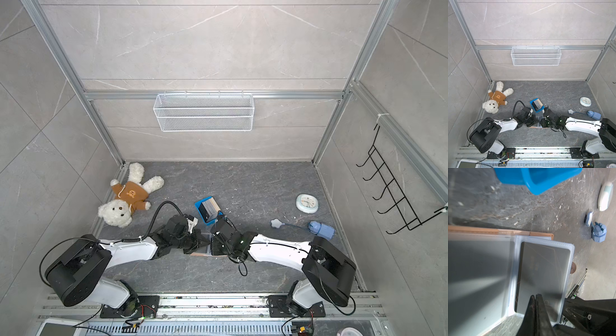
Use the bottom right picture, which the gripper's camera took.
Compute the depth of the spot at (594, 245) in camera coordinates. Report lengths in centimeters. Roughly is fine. 58
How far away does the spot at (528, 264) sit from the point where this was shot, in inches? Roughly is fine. 4
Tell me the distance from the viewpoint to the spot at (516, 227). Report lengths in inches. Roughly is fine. 4
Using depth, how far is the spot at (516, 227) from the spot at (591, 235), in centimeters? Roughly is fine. 49
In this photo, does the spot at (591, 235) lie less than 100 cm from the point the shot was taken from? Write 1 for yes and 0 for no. 1
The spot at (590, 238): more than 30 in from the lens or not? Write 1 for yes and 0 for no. 0
